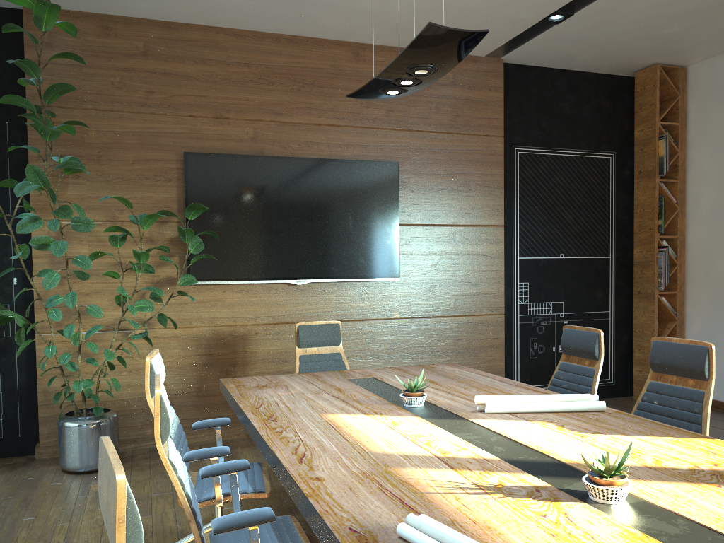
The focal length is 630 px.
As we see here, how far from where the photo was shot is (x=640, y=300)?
7.03 meters

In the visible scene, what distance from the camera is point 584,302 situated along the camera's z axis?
7120mm

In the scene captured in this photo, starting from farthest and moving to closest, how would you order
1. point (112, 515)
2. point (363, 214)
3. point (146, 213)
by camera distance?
1. point (363, 214)
2. point (146, 213)
3. point (112, 515)

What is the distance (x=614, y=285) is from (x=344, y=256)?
3341mm

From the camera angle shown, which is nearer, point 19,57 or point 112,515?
point 112,515

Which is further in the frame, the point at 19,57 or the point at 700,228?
the point at 700,228

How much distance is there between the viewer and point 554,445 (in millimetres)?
2562

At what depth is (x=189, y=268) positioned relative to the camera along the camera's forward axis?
18.1ft

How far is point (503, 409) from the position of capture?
313 cm

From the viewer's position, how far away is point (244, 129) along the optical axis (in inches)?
224

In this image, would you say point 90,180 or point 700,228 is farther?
point 700,228

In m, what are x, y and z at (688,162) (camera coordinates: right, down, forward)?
(3.60, -1.52, 6.91)

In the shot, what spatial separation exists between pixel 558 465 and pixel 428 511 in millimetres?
683

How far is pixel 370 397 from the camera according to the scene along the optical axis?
359 cm

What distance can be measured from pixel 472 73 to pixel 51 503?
5.38m

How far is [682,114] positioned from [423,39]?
522cm

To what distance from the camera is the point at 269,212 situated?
5722mm

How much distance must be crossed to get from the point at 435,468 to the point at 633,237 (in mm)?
5948

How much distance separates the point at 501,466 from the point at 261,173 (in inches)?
160

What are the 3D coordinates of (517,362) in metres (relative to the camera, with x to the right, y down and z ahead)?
(1.71, 0.68, 6.86)

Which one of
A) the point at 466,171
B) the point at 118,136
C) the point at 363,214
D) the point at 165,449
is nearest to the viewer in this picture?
the point at 165,449

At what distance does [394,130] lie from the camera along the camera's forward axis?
20.2ft

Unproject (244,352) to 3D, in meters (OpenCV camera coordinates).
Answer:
(-1.08, 0.48, 5.77)
